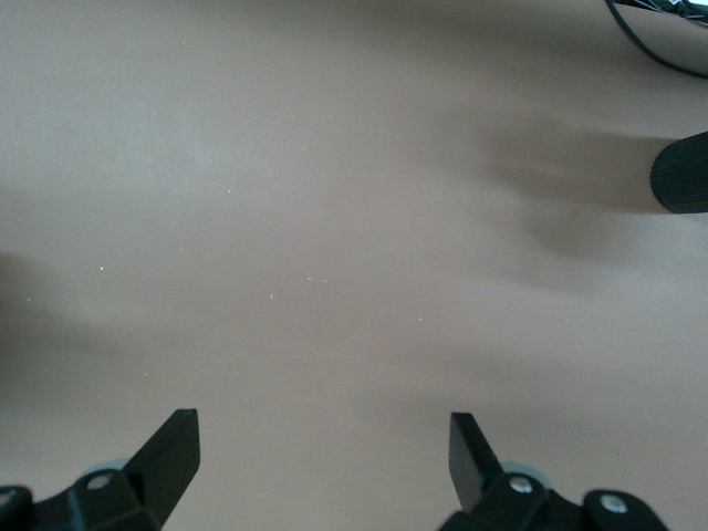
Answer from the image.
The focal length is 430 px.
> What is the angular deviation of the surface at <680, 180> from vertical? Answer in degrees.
about 9°
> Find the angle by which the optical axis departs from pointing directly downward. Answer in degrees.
about 4°
